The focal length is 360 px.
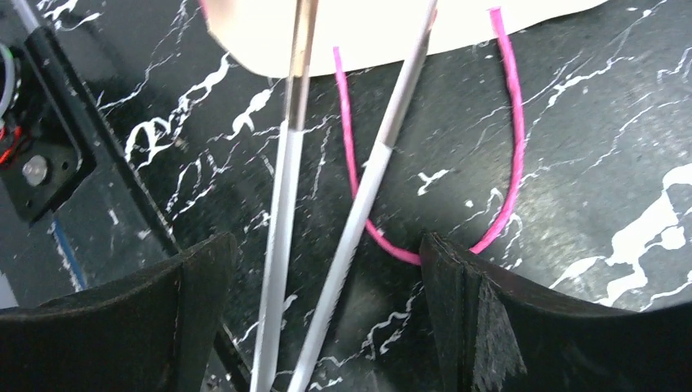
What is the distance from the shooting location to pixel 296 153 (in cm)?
18.0

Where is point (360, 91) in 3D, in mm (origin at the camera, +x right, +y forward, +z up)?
(7, 174, 53)

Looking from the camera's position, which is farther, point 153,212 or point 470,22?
point 153,212

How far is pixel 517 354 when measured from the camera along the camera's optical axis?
0.070 metres

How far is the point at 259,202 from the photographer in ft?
0.614

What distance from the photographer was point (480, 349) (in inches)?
3.49

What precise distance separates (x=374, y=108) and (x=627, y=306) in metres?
0.132

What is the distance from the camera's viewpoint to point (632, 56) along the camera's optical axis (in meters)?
0.139

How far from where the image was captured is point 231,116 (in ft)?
0.645

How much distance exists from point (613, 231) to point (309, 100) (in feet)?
0.479

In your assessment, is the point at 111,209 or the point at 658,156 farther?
the point at 111,209

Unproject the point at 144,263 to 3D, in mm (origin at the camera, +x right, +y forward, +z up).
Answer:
(-121, 211, -38)

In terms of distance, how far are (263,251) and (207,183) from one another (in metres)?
0.052

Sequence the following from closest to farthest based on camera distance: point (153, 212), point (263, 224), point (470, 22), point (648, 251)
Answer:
1. point (648, 251)
2. point (470, 22)
3. point (263, 224)
4. point (153, 212)

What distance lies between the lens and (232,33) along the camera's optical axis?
7.57 inches

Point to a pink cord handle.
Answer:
[518, 147]

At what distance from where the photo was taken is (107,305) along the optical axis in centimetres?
7.2

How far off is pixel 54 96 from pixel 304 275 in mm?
220
